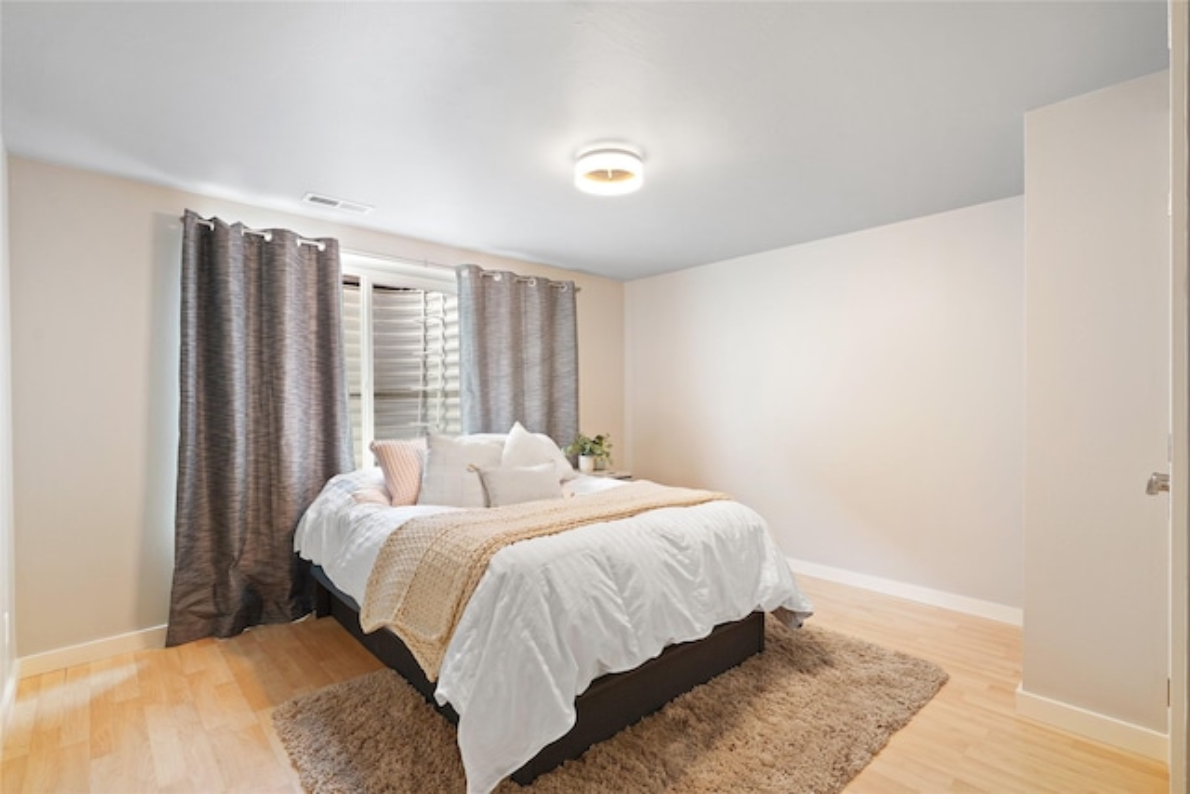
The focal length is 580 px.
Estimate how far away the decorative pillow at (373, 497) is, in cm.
306.9
